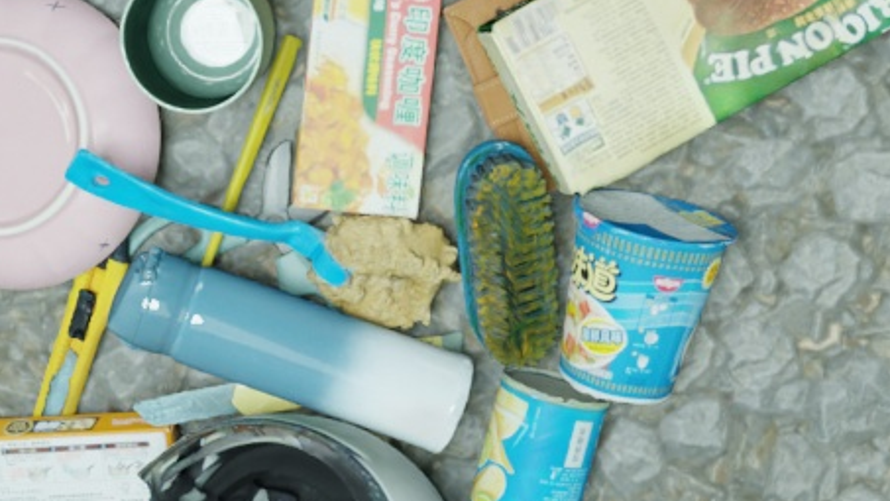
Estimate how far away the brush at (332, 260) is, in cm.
108.1
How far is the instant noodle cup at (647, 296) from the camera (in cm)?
108.8
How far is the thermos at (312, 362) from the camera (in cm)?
109.6
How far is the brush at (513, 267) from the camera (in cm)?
109.2
